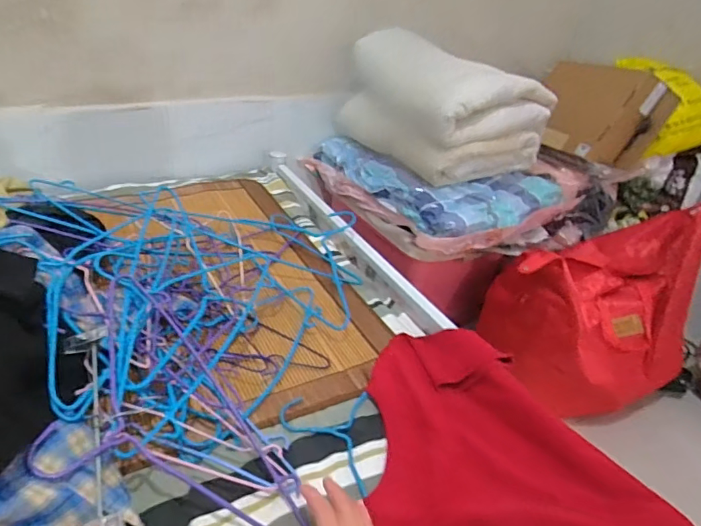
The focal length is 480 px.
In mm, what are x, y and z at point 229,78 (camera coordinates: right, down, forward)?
(-351, -532, 1355)

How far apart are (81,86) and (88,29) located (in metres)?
0.136

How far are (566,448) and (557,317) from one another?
55.3 cm

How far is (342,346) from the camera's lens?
33.58 inches

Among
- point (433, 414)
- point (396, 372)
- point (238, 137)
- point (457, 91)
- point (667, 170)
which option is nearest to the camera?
point (433, 414)

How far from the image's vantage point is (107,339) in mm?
621

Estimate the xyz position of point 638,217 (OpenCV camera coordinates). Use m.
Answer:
(1.012, -0.161, 1.774)

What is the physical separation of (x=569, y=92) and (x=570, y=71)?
69mm

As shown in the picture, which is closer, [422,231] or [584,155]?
[422,231]

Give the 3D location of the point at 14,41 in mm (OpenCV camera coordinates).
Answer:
(-793, -521, 1068)

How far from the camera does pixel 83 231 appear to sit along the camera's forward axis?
84.8cm

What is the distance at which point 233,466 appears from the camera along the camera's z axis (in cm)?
60.8

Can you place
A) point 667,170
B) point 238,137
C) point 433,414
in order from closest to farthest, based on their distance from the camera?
point 433,414 < point 238,137 < point 667,170

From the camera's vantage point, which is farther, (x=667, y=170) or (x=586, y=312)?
(x=667, y=170)

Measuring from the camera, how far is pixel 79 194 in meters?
0.973

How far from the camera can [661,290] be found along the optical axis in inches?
53.11

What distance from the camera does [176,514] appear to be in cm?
55.2

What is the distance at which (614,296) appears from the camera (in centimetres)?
143.1

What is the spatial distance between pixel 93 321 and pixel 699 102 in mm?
1913

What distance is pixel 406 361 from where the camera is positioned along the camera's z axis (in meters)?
0.818

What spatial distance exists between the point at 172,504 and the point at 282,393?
228 millimetres

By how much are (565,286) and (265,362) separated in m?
0.727

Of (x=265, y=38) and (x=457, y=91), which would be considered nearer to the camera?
(x=457, y=91)
